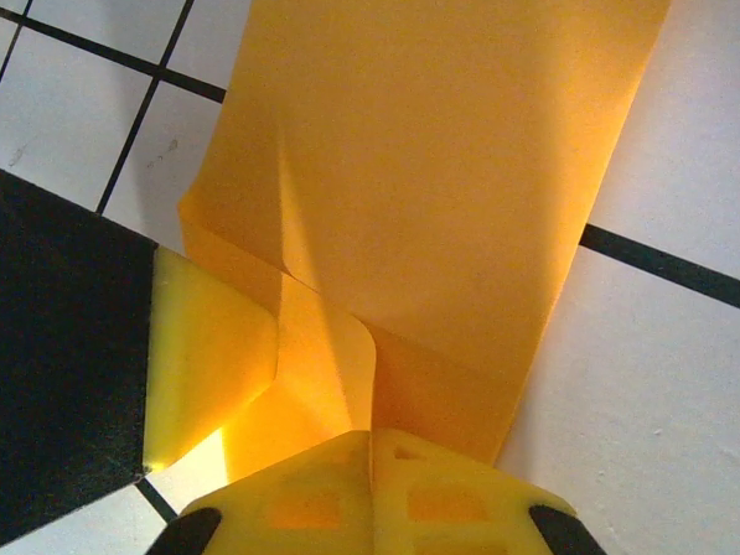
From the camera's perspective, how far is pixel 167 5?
151mm

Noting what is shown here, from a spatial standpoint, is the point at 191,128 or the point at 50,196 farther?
the point at 191,128

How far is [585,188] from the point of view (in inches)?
3.37

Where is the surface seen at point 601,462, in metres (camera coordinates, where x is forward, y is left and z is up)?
(0.079, -0.037, -0.030)

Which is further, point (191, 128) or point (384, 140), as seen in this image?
point (191, 128)

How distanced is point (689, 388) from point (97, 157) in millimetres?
169

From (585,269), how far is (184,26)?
13.4cm

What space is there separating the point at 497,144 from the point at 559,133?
11 millimetres

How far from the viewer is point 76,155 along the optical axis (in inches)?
6.39

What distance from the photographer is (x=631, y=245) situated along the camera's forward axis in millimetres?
81

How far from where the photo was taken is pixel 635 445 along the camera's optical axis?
77 millimetres

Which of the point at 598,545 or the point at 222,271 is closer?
the point at 598,545

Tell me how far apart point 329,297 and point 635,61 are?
0.072 m

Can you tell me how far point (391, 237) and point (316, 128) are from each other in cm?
3.4

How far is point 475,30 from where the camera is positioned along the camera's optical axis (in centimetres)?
9.9

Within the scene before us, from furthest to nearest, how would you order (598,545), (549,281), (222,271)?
(222,271) → (549,281) → (598,545)

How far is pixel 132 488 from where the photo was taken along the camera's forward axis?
0.415 ft

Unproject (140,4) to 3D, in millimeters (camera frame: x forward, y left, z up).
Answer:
(158, 75, 90)

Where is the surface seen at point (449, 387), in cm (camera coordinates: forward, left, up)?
(9.1, -1.5, -2.0)

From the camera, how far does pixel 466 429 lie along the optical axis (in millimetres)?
89

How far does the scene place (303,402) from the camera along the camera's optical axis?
0.105 m

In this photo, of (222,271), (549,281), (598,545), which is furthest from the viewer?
(222,271)

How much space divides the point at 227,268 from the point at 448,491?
0.076 metres
